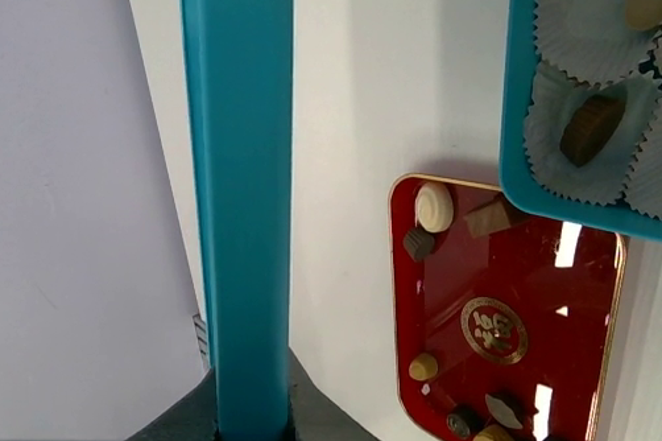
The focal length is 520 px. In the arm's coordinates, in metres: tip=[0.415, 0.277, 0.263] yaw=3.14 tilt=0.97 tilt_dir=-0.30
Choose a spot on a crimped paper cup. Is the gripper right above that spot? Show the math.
Crimped paper cup: at (596, 184)
Spot straight below the gripper: (618, 172)
Error right in the image ≈ -0.012 m
Error up in the image ≈ -0.014 m
Image right, in the arm's axes = (cos(yaw), sin(yaw)) = (cos(3.14), sin(3.14)) = (-1.000, 0.002)
Image up, in the arm's axes = (-sin(yaw), cos(yaw)) = (-0.002, -1.000)
Move = error right × image right + error up × image up = -0.012 × (-1.000, 0.002) + (-0.014) × (-0.002, -1.000) = (0.012, 0.014) m
New position = tip + move = (0.415, 0.277) + (0.012, 0.014) = (0.427, 0.291) m
Length of the move = √(0.012² + 0.014²) = 0.018 m
Lined up (within 0.02 m)? 0.018 < 0.02, so yes
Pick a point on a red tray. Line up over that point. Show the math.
Red tray: at (501, 277)
Spot straight below the gripper: (618, 172)
Error right in the image ≈ -0.054 m
Error up in the image ≈ -0.107 m
Image right, in the arm's axes = (cos(yaw), sin(yaw)) = (cos(3.14), sin(3.14)) = (-1.000, 0.002)
Image up, in the arm's axes = (-sin(yaw), cos(yaw)) = (-0.002, -1.000)
Move = error right × image right + error up × image up = -0.054 × (-1.000, 0.002) + (-0.107) × (-0.002, -1.000) = (0.054, 0.107) m
New position = tip + move = (0.415, 0.277) + (0.054, 0.107) = (0.469, 0.384) m
Length of the move = √(0.054² + 0.107²) = 0.120 m
Already lined up (within 0.02 m)? 0.120 ≥ 0.02, so no
